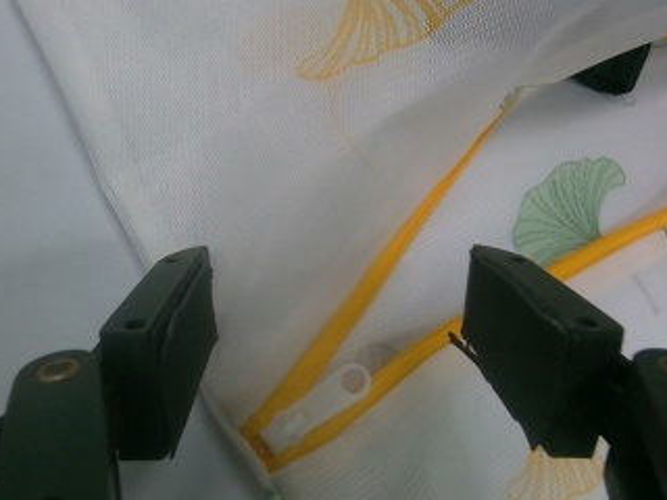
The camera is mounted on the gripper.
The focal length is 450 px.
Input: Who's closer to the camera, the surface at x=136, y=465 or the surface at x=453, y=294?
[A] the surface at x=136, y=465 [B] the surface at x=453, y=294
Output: [A] the surface at x=136, y=465
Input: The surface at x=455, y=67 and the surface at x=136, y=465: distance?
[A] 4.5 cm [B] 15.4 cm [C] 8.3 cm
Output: [B] 15.4 cm
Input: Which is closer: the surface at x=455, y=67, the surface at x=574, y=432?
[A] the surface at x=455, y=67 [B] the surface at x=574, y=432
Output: [B] the surface at x=574, y=432
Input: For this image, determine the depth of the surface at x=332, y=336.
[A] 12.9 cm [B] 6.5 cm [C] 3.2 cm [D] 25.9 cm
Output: [A] 12.9 cm
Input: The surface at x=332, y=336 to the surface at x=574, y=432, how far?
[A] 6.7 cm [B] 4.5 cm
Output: [A] 6.7 cm
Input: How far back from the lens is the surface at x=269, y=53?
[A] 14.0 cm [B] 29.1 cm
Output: [A] 14.0 cm
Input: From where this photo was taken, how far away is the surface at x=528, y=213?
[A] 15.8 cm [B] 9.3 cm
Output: [A] 15.8 cm
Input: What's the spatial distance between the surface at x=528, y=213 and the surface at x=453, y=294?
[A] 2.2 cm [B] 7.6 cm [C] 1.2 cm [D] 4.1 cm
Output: [D] 4.1 cm
